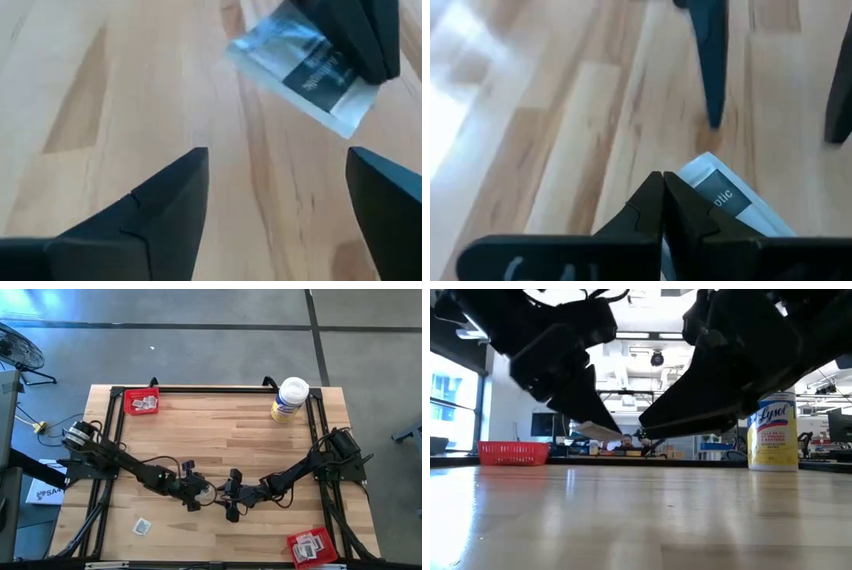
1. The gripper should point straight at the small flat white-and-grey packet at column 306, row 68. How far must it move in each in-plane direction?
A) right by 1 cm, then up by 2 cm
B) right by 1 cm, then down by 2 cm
A
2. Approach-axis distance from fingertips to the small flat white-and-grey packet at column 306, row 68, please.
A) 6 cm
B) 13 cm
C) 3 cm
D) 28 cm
C
